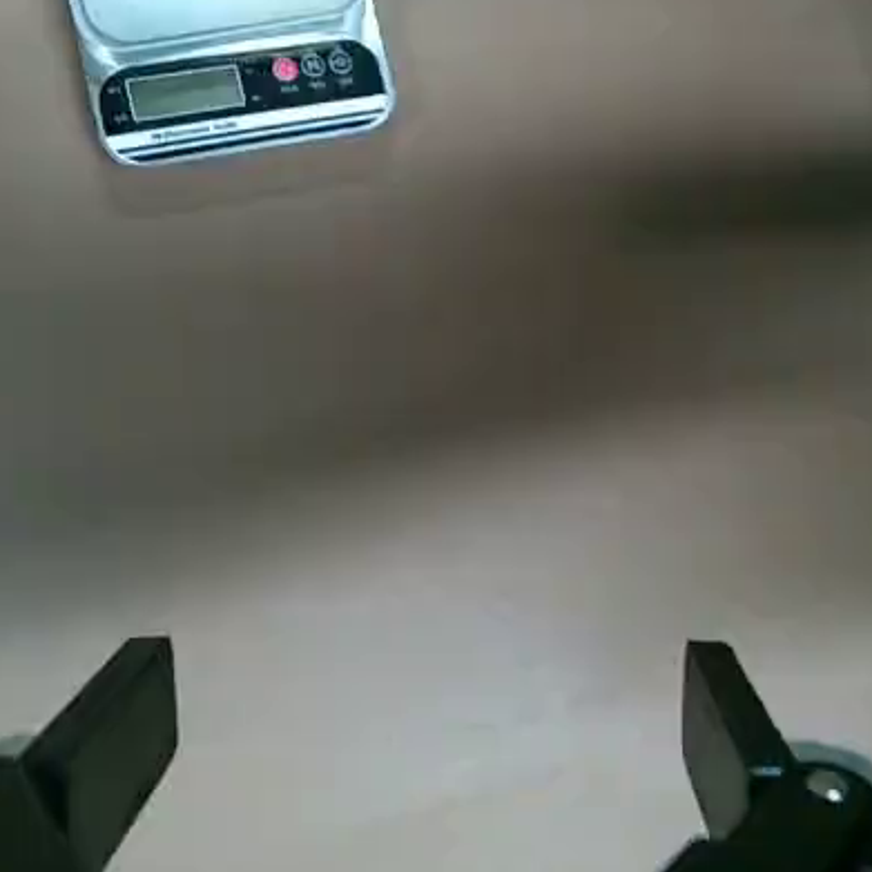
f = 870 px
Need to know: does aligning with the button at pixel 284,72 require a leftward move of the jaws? Yes.
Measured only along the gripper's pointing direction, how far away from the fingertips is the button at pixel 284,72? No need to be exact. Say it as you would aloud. Twelve inches.
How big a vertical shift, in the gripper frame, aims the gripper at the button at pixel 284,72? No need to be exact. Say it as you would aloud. Seven inches up.
